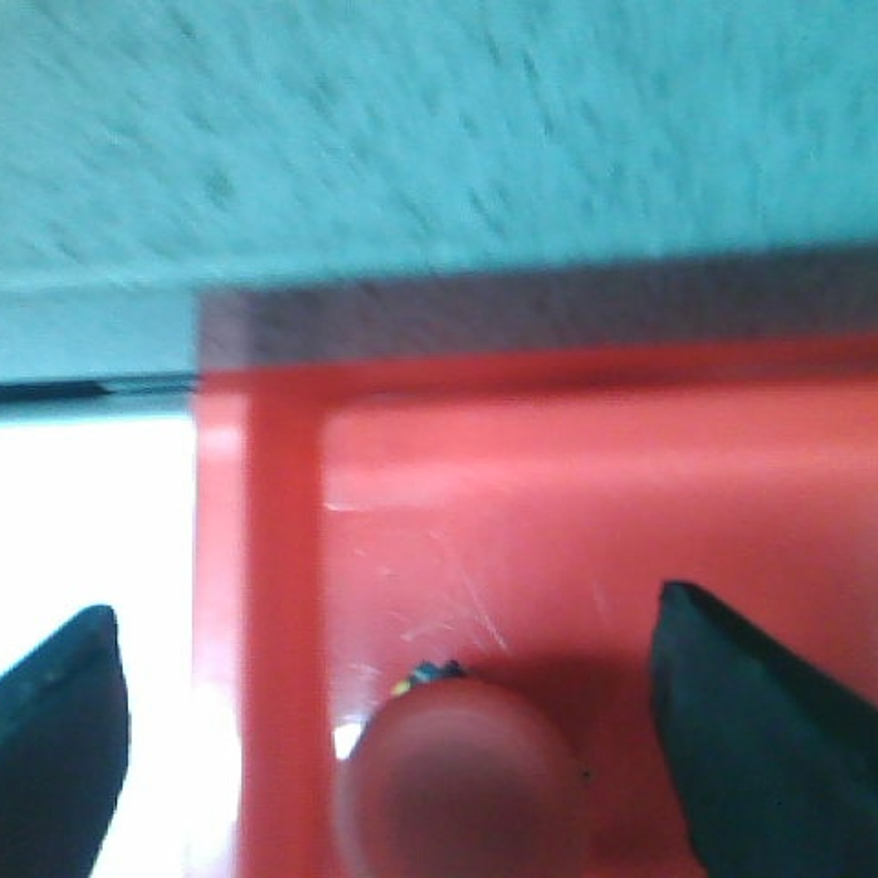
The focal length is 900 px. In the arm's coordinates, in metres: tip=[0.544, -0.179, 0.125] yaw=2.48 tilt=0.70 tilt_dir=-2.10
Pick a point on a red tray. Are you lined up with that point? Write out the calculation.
Red tray: pixel (489, 513)
Going straight down, the gripper lands at: (418, 675)
Gap right in the picture ≈ 0.011 m
Gap up in the picture ≈ 0.041 m
Picture right, in the arm's axes = (cos(yaw), sin(yaw)) = (cos(2.48), sin(2.48)) = (-0.789, 0.614)
Picture up, in the arm's axes = (-sin(yaw), cos(yaw)) = (-0.614, -0.789)
Move = gap right · picture right + gap up · picture up = 0.011 · (-0.789, 0.614) + 0.041 · (-0.614, -0.789) = (-0.034, -0.026) m
New position = tip + move = (0.544, -0.179) + (-0.034, -0.026) = (0.510, -0.205) m
Length of the move = √((-0.034)² + (-0.026)²) = 0.043 m
Lined up (within 0.02 m)? 0.043 ≥ 0.02, so no
